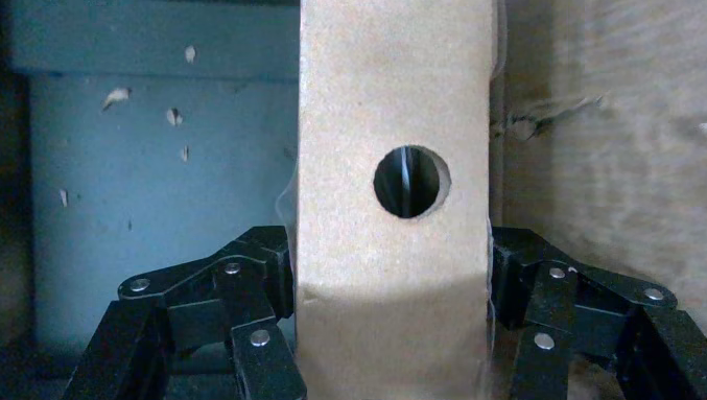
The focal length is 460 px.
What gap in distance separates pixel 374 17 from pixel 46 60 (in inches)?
6.83

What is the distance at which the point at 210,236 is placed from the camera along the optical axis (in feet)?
0.762

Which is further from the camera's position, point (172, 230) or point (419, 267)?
point (172, 230)

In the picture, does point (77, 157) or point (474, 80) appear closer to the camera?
point (474, 80)

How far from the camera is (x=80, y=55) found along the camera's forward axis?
8.22 inches

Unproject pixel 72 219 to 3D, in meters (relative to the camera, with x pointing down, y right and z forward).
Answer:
(0.010, -0.139, 0.227)

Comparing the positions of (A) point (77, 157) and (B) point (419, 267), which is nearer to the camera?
(B) point (419, 267)

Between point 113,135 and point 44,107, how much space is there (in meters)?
0.034

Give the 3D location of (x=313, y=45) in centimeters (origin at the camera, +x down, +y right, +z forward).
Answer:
(-3.9, -1.0, 11.4)

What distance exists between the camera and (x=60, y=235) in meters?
0.228

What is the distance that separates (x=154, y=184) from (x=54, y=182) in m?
0.047

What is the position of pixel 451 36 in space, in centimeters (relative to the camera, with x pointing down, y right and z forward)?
(-4.2, 2.5, 11.6)

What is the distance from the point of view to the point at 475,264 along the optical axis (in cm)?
12.0

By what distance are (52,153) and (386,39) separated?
188 millimetres

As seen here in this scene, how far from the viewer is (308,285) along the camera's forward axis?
0.116 metres

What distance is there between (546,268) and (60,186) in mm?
224

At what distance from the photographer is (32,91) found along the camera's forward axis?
0.216 m

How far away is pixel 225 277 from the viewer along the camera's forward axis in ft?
0.364

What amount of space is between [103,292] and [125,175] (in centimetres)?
6.1

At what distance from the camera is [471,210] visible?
119 millimetres

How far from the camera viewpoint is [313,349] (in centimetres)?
11.7
